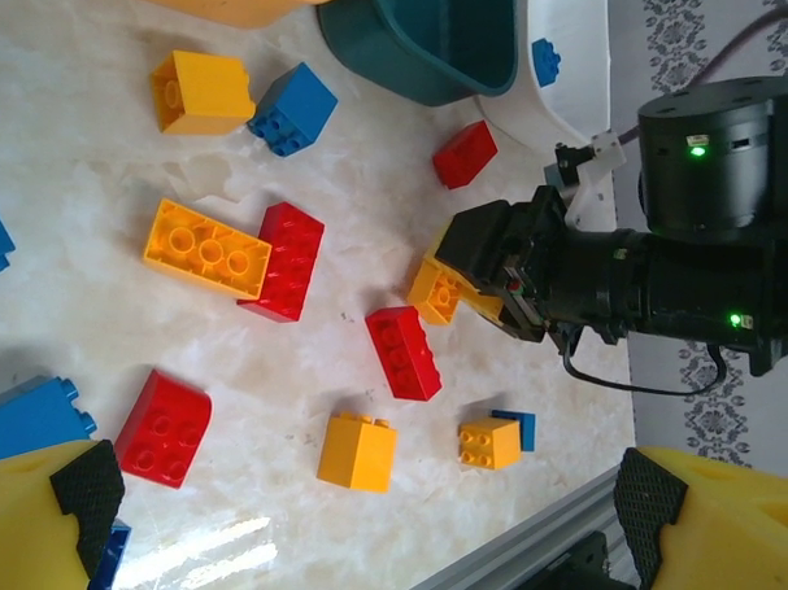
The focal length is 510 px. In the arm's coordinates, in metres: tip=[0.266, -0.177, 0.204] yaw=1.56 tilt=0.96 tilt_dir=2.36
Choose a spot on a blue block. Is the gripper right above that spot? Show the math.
Blue block: at (33, 418)
Going straight down, the gripper lands at: (87, 412)
Error right in the picture: about -0.021 m
Error up in the picture: about -0.001 m
Picture right, in the arm's axes = (cos(yaw), sin(yaw)) = (cos(1.56), sin(1.56)) = (0.011, 1.000)
Picture up, in the arm's axes = (-sin(yaw), cos(yaw)) = (-1.000, 0.011)
Move = error right * picture right + error up * picture up = -0.021 * (0.011, 1.000) + (-0.001) * (-1.000, 0.011) = (0.001, -0.021) m
Target = tip + move = (0.266, -0.177) + (0.001, -0.021) = (0.267, -0.198) m
Length of the move = sqrt(0.001^2 + (-0.021)^2) = 0.021 m
Lined up (within 0.02 m)? 0.021 >= 0.02, so no
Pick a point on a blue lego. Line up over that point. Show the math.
Blue lego: at (296, 109)
Going straight down, the gripper lands at: (87, 412)
Error right in the picture: about 0.090 m
Error up in the picture: about 0.165 m
Picture right, in the arm's axes = (cos(yaw), sin(yaw)) = (cos(1.56), sin(1.56)) = (0.011, 1.000)
Picture up, in the arm's axes = (-sin(yaw), cos(yaw)) = (-1.000, 0.011)
Move = error right * picture right + error up * picture up = 0.090 * (0.011, 1.000) + 0.165 * (-1.000, 0.011) = (-0.164, 0.092) m
Target = tip + move = (0.266, -0.177) + (-0.164, 0.092) = (0.102, -0.085) m
Length of the move = sqrt((-0.164)^2 + 0.092^2) = 0.188 m
Lined up already (within 0.02 m)? 0.188 >= 0.02, so no
